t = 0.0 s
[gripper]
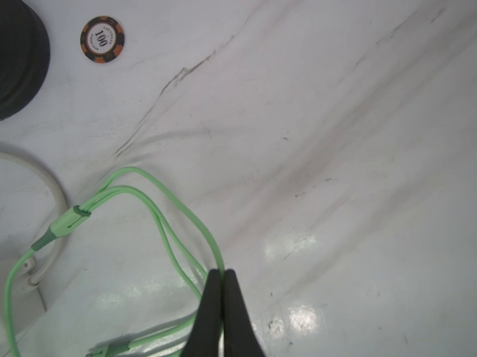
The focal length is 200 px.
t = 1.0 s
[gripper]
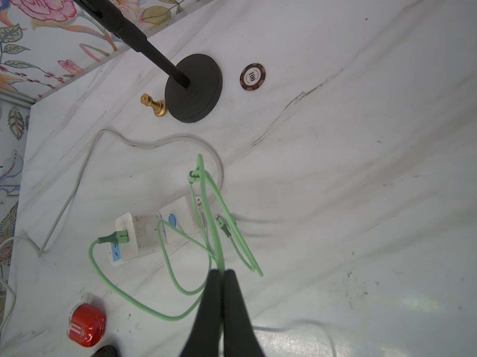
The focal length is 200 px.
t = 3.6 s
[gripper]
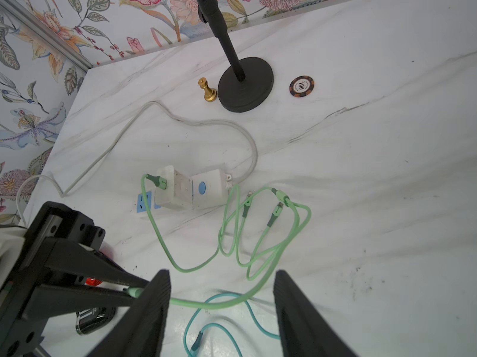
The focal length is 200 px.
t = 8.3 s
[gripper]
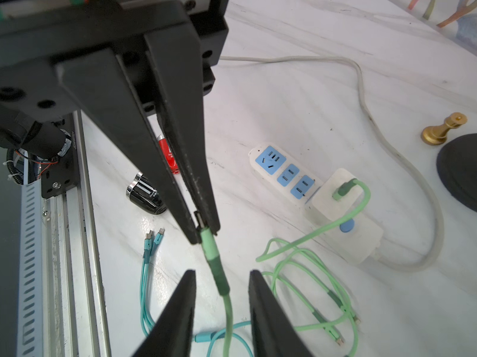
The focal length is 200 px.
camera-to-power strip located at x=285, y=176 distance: 0.293 meters
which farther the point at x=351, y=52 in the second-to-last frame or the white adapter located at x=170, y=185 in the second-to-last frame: the point at x=351, y=52 in the second-to-last frame
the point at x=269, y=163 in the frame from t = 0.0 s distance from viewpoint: 0.166 meters
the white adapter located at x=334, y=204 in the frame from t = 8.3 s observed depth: 0.219 meters
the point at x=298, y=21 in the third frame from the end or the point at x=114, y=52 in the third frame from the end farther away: the point at x=114, y=52 in the third frame from the end
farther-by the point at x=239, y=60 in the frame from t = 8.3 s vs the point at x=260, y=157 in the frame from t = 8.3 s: 0.114 meters
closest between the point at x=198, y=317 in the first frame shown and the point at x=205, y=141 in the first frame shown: the point at x=198, y=317 in the first frame shown
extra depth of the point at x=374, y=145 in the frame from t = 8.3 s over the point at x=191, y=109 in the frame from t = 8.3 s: 0.253 meters
